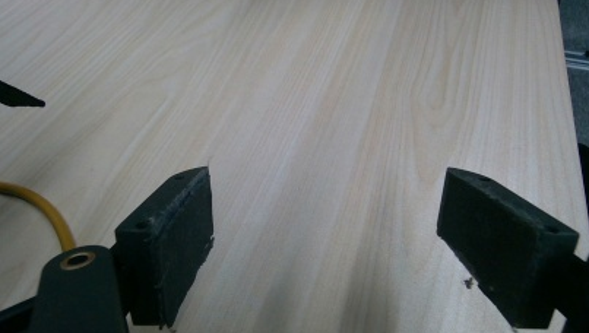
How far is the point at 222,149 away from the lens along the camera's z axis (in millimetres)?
174

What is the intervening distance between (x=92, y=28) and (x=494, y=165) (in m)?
0.30

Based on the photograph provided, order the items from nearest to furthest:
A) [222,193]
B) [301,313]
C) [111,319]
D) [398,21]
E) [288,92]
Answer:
[111,319]
[301,313]
[222,193]
[288,92]
[398,21]

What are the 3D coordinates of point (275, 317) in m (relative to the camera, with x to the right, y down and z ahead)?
(-0.008, 0.060, 0.126)

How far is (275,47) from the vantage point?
22.0 cm

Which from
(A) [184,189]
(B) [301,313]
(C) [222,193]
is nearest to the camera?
(A) [184,189]

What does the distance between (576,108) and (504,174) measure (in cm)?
123.3

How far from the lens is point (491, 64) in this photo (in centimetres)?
19.6

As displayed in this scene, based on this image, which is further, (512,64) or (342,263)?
(512,64)

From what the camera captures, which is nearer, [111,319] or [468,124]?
[111,319]

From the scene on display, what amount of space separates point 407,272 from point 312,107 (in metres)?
0.10

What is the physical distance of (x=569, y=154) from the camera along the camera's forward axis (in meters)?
0.16

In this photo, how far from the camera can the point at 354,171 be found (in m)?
0.16

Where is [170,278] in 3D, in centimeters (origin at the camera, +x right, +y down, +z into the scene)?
(-2.8, 2.5, 7.1)

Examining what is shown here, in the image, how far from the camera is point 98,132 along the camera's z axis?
0.19 m

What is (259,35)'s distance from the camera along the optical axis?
22.9 centimetres

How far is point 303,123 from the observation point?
18.0 cm

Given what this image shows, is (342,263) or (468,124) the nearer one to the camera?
(342,263)

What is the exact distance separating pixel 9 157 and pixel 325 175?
0.18 meters

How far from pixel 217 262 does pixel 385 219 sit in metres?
0.08

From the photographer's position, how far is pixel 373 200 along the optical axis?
151 millimetres

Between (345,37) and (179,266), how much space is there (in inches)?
7.66

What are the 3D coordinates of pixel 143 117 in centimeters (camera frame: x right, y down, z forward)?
(-9.1, -3.0, 19.2)
